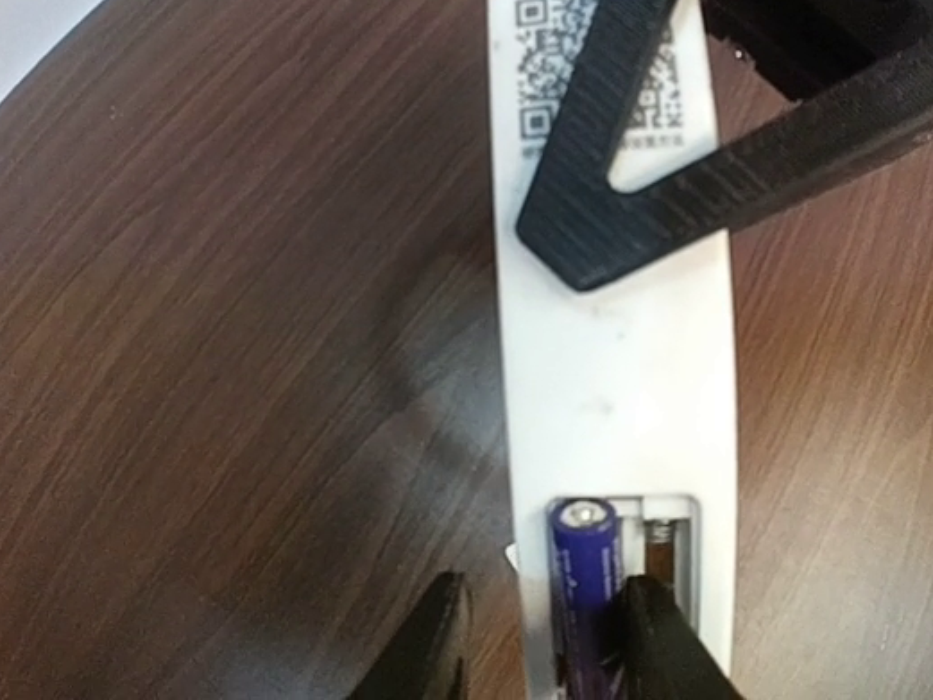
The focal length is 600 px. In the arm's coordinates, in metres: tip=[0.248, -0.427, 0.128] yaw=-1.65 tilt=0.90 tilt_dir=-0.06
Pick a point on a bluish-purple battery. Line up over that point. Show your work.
Bluish-purple battery: pixel (586, 595)
Where the gripper would land: (546, 601)
Gap right in the picture ≈ 0.006 m
Gap up in the picture ≈ 0.001 m
Picture right, in the arm's axes = (cos(yaw), sin(yaw)) = (cos(-1.65), sin(-1.65)) = (-0.079, -0.997)
Picture up, in the arm's axes = (-sin(yaw), cos(yaw)) = (0.997, -0.079)
Move = gap right · picture right + gap up · picture up = 0.006 · (-0.079, -0.997) + 0.001 · (0.997, -0.079) = (0.001, -0.006) m
New position = tip + move = (0.248, -0.427) + (0.001, -0.006) = (0.249, -0.433) m
Distance to move = √(0.001² + (-0.006)²) = 0.006 m
Lined up before moving (within 0.02 m)? 0.006 < 0.02, so yes
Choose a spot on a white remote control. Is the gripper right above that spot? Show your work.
White remote control: pixel (624, 378)
Where the gripper would land: (546, 601)
Gap right in the picture ≈ 0.011 m
Gap up in the picture ≈ 0.033 m
Picture right, in the arm's axes = (cos(yaw), sin(yaw)) = (cos(-1.65), sin(-1.65)) = (-0.079, -0.997)
Picture up, in the arm's axes = (-sin(yaw), cos(yaw)) = (0.997, -0.079)
Move = gap right · picture right + gap up · picture up = 0.011 · (-0.079, -0.997) + 0.033 · (0.997, -0.079) = (0.032, -0.014) m
New position = tip + move = (0.248, -0.427) + (0.032, -0.014) = (0.280, -0.441) m
Distance to move = √(0.032² + (-0.014)²) = 0.035 m
Lined up (within 0.02 m)? 0.035 ≥ 0.02, so no
